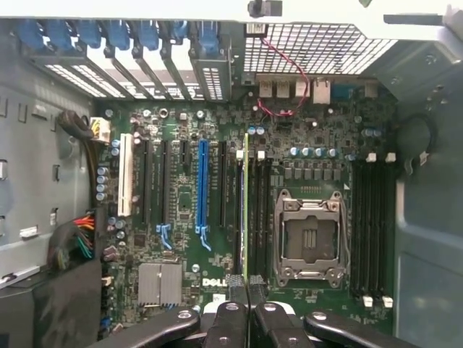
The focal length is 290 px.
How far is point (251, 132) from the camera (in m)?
0.300
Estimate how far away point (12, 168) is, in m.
0.202
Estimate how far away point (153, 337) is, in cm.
7.6
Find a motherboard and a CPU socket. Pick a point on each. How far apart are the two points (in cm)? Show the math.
Motherboard: at (234, 188), depth ≈ 30.6 cm
CPU socket: at (311, 250), depth ≈ 30.2 cm
Gap in the image plane ≈ 10.5 cm
Depth gap = 30.6 − 30.2 = 0.4 cm
Total distance = √(gap in the image plane² + depth gap²) = √(10.5² + 0.4²) = 10.5 cm
